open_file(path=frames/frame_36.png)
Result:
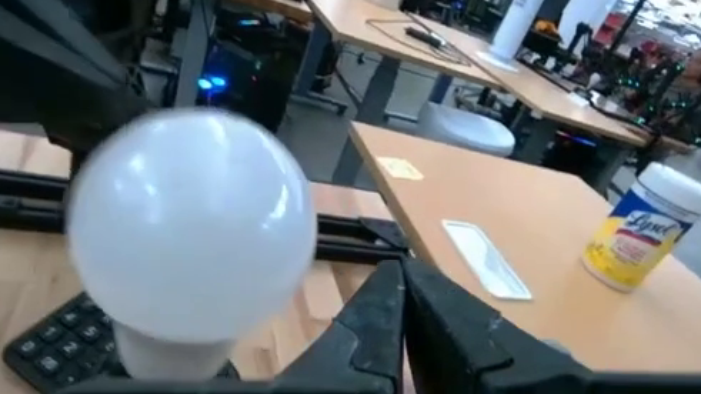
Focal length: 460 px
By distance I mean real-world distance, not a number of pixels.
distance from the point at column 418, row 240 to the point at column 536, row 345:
65 cm.
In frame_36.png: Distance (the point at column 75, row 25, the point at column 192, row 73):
210 cm.
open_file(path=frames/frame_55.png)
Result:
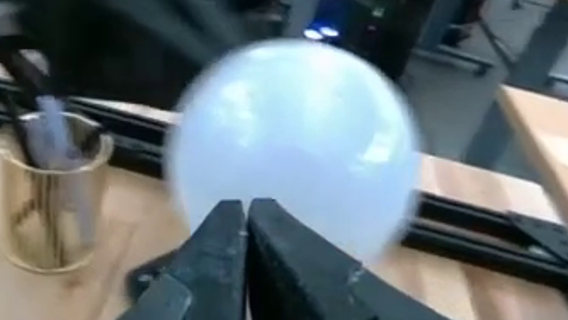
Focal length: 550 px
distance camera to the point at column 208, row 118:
13 cm.
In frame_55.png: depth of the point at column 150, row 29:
16 cm.
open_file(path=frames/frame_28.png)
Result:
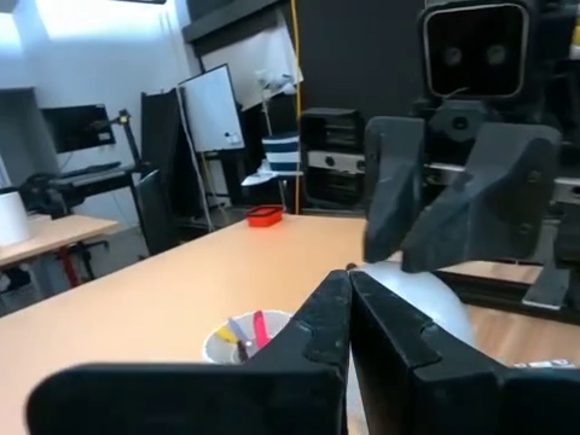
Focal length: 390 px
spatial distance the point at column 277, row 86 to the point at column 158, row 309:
309 cm.
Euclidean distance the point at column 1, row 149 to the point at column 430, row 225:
439 cm.
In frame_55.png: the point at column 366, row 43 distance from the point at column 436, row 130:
46 cm.
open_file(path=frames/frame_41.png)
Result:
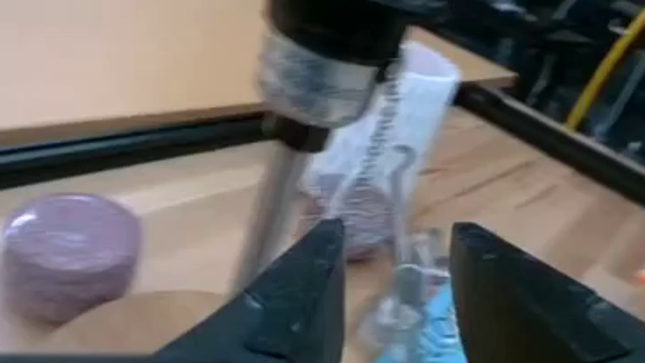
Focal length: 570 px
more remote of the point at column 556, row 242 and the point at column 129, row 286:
The point at column 556, row 242.
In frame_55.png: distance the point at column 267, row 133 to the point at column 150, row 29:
6 cm.
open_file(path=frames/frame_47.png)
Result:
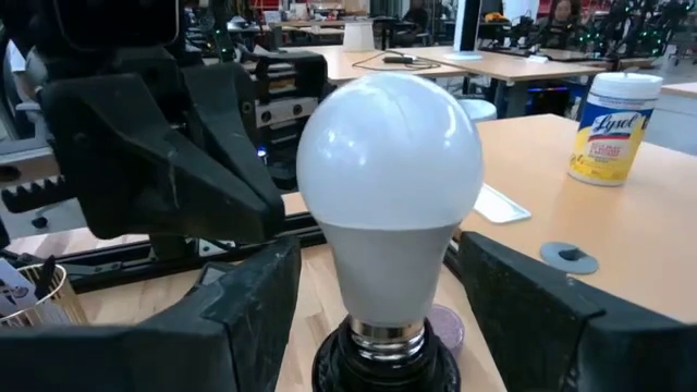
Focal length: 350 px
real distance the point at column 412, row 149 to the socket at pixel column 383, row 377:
7 cm.
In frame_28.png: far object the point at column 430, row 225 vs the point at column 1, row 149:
The point at column 1, row 149.
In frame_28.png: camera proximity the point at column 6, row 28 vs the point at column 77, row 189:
The point at column 77, row 189.
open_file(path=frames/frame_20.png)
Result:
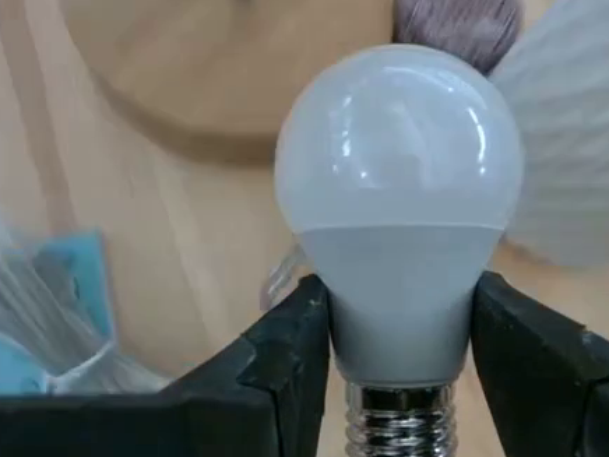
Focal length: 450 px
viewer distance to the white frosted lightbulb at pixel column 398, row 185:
8 cm.
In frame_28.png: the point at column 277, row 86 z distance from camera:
363 cm.
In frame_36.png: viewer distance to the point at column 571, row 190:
120 cm.
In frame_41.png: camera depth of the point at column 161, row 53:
61 cm.
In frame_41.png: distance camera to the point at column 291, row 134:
15 cm.
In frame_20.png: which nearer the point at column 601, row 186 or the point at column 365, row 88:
The point at column 365, row 88.
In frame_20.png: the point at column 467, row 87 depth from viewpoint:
8 cm.
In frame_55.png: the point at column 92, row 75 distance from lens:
18 cm.
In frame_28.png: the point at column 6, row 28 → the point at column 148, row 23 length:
123 cm.
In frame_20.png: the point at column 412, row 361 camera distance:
9 cm.
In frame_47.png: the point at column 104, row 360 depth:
3 cm.
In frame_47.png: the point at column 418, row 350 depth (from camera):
11 cm.
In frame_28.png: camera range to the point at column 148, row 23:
401 cm.
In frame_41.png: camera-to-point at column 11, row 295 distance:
26 cm.
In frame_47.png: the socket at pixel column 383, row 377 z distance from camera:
11 cm.
